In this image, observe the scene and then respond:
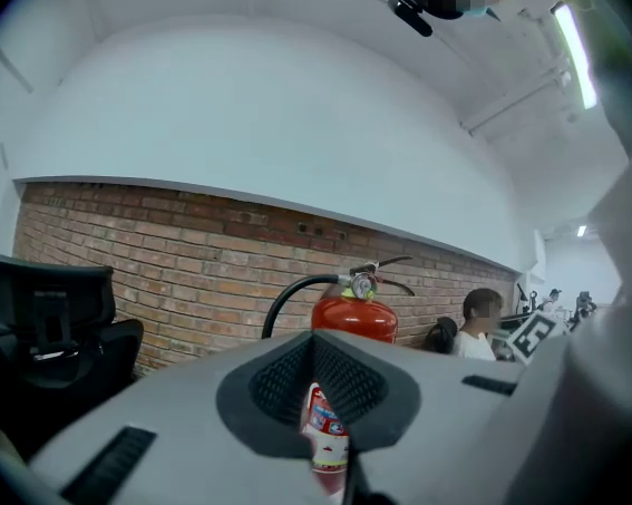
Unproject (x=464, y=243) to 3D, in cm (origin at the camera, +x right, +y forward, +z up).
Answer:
(97.3, 90.5, 5.2)

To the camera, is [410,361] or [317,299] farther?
[317,299]

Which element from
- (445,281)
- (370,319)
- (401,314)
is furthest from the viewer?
(445,281)

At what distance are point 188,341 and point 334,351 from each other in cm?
77.8

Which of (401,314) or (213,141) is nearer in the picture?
(213,141)

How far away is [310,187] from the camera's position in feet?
1.990

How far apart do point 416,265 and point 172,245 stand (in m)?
1.249

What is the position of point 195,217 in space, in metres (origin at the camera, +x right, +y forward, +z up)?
(-0.502, 0.602, 0.143)

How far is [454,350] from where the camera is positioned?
69.5cm

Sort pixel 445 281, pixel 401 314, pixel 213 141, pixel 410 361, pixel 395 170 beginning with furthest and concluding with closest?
pixel 445 281, pixel 401 314, pixel 395 170, pixel 213 141, pixel 410 361

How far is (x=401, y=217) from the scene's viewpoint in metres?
0.734

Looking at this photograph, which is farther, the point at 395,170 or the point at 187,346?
the point at 395,170

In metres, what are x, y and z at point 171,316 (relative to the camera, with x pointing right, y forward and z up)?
(-0.595, 0.540, -0.268)

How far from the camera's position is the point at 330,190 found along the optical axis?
2.071ft

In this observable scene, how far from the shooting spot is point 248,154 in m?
0.540

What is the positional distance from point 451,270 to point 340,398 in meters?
1.371

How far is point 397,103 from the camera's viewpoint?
84.2cm

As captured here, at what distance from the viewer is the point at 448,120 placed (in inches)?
42.08

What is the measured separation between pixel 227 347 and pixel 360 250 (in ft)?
2.440

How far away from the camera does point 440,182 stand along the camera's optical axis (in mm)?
873

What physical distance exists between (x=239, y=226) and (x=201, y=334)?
1.581ft

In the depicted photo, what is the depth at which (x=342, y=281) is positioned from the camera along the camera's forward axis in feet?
0.804

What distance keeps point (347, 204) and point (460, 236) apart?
2.800 ft
